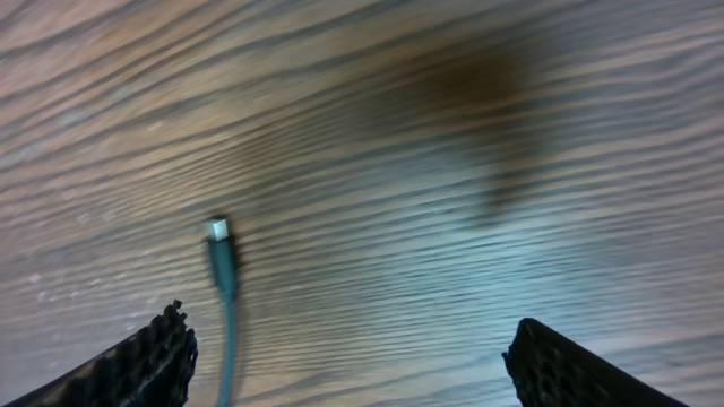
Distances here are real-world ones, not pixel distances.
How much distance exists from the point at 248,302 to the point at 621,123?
143mm

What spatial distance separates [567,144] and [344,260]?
80mm

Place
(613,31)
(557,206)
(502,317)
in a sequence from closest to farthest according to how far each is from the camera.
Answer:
(613,31) < (557,206) < (502,317)

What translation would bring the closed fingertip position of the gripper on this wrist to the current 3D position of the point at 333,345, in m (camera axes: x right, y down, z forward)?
(-0.011, 0.025, 0.059)

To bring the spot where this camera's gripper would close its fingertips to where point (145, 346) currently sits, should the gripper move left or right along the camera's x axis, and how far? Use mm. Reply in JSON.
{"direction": "left", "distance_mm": 43}

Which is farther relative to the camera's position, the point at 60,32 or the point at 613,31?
the point at 60,32

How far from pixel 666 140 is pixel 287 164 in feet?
0.356

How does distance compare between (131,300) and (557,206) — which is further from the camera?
(131,300)

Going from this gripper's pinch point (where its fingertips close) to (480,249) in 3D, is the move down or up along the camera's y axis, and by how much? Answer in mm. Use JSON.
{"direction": "up", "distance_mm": 19}

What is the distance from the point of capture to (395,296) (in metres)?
0.137

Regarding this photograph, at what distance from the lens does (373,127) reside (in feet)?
0.362

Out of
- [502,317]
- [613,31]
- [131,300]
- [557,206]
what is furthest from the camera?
[131,300]

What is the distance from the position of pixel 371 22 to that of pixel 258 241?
0.085m

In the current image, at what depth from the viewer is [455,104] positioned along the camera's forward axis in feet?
0.339

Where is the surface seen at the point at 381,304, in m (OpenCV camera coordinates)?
(0.009, 0.039, 0.140)

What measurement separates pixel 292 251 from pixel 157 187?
0.180ft

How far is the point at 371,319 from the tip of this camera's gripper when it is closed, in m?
0.051

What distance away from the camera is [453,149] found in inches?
4.30

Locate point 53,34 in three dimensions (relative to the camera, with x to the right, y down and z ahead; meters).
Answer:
(-0.097, -0.053, 0.116)

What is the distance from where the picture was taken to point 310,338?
0.155 meters

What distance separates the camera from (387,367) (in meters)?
0.154

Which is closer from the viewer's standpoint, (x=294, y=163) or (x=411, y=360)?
(x=294, y=163)

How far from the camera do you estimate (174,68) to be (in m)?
0.113

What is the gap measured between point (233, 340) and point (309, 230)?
0.073 m

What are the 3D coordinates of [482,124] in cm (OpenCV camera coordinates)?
(3.5, -2.2, 10.5)

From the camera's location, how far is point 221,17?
10.4cm

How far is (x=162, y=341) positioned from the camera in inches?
3.10
